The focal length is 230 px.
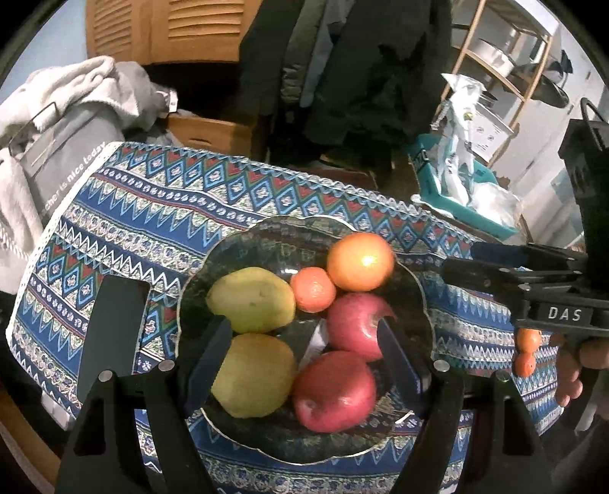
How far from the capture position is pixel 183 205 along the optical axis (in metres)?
0.264

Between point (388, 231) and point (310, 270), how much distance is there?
150 mm

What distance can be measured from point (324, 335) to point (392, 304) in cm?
8.1

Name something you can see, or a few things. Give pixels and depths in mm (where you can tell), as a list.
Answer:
- tangerine (313,289): 222 mm
- dark glass bowl (198,274)
- dark phone (112,334): 175 mm
- patterned bench cloth (160,198): 263 mm

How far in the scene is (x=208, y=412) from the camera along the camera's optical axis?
0.139m

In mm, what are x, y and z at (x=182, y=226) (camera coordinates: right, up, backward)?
(-145, 36, -254)

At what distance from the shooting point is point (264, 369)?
15.8 cm

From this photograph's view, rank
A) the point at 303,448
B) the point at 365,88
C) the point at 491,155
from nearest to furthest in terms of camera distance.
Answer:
the point at 303,448, the point at 365,88, the point at 491,155

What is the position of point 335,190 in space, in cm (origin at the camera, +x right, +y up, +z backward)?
(4.7, 9.3, -32.0)

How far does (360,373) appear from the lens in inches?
6.42

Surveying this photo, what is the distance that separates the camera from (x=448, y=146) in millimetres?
423

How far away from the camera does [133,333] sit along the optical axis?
0.185 m

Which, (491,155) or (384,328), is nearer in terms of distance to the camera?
(384,328)

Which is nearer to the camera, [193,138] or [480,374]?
[480,374]

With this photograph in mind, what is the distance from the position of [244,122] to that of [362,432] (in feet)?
2.479

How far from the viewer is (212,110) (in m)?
0.637

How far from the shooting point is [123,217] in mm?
239

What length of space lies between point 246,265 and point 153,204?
160 millimetres
